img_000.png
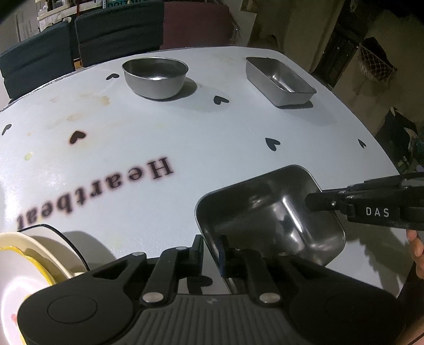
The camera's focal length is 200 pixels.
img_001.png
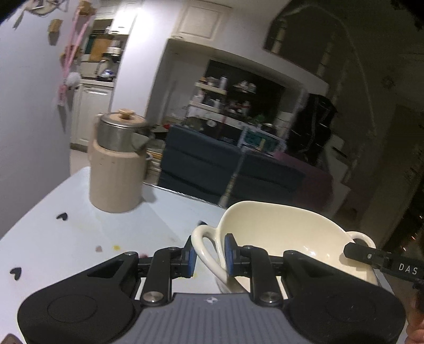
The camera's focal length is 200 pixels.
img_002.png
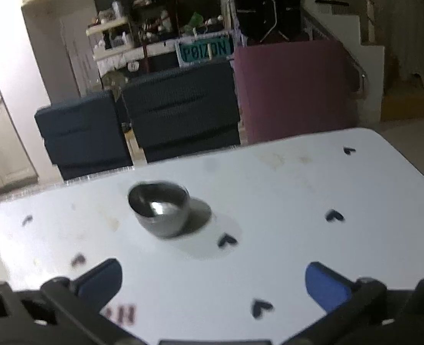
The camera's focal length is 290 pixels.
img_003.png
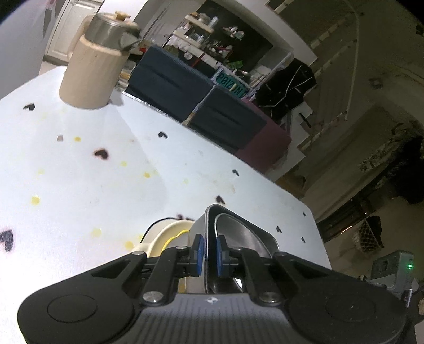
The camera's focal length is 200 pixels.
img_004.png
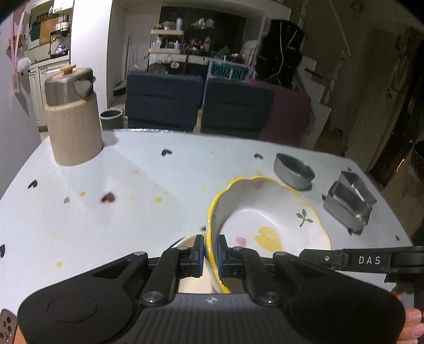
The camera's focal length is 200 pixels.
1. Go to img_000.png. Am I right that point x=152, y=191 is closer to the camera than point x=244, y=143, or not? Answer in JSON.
{"estimate": true}
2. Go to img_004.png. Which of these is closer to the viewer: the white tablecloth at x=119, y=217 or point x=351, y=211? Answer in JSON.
{"estimate": "white tablecloth at x=119, y=217"}
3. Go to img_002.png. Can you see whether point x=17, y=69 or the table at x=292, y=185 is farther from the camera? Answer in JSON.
{"estimate": "point x=17, y=69"}
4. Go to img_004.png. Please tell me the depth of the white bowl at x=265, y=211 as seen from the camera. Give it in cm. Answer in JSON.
{"estimate_cm": 21.7}
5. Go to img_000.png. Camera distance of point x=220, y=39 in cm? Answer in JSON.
{"estimate_cm": 154.8}
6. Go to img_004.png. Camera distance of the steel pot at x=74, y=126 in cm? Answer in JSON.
{"estimate_cm": 33.9}
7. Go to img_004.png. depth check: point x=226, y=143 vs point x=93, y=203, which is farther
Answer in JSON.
{"estimate": "point x=226, y=143"}
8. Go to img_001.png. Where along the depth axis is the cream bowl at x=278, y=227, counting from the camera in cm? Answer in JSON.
{"estimate_cm": 21.9}
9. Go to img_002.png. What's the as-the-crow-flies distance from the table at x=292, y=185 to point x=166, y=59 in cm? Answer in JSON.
{"estimate_cm": 165.6}
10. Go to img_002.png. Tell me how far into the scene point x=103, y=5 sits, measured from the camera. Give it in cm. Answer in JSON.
{"estimate_cm": 184.8}
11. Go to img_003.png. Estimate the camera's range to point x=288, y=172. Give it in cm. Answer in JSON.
{"estimate_cm": 283.6}
